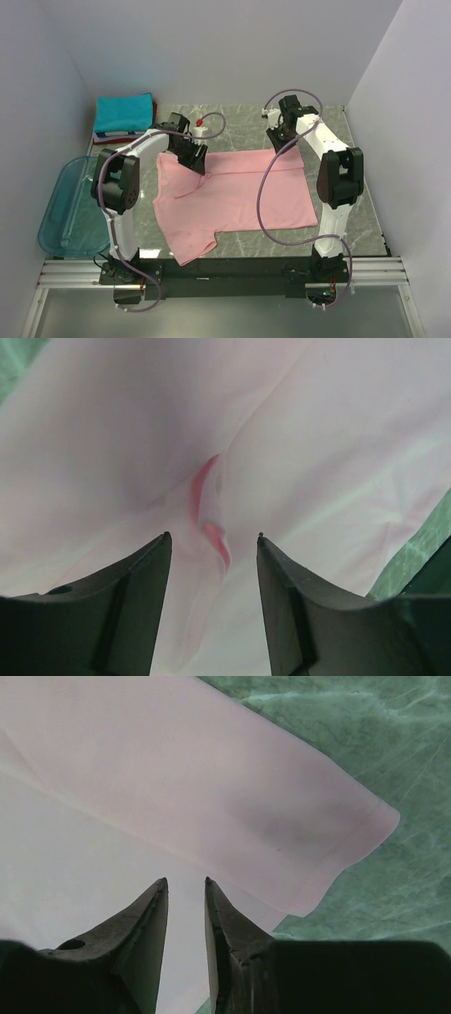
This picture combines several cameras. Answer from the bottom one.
### What lateral correction lines the TCP up with the pink cloth at (92, 775)? Use m. Format: JSON Count right as positive.
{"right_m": -0.060}

### The pink cloth at (92, 775): how far in front of the fingers, along the direction the hand points? Use m. Format: JSON
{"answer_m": 0.081}

